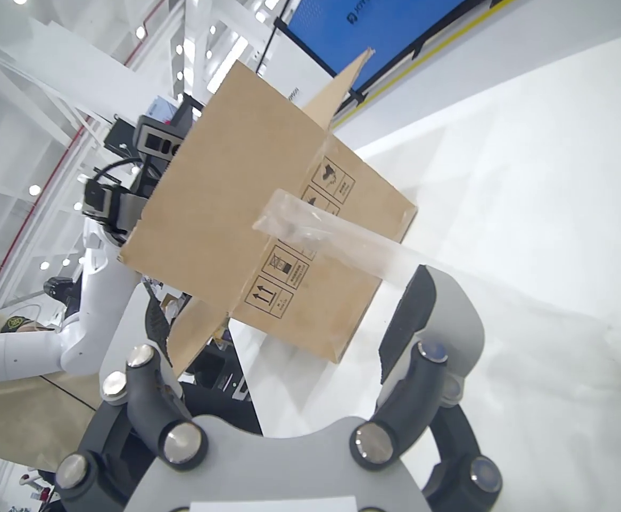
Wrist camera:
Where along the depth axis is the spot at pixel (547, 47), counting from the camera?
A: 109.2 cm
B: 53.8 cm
A: 109.2 cm
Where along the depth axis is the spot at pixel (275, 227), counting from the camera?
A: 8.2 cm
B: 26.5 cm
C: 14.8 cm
B: 26.5 cm
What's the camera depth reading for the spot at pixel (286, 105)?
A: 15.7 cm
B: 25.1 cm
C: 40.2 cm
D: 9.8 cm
B: 25.1 cm
